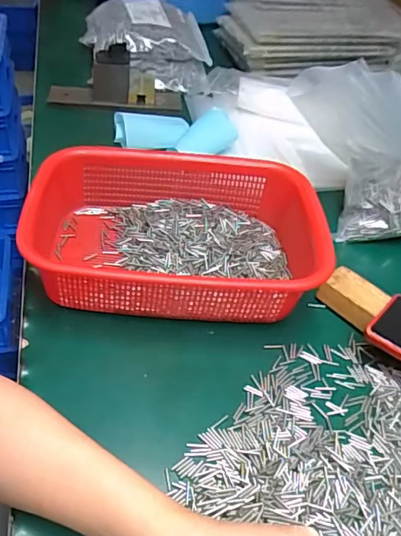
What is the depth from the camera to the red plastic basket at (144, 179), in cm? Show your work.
Edge pixels: (17, 228), (335, 254)
Actual span parallel to the image plane ≈ 33.5 cm
Apparent span = √((335 − 17)² + (254 − 228)²) = 319 px
Focal length ≈ 480 px
Depth = focal length × actual span / apparent span = 480 × 33.5 / 319 = 50.4 cm
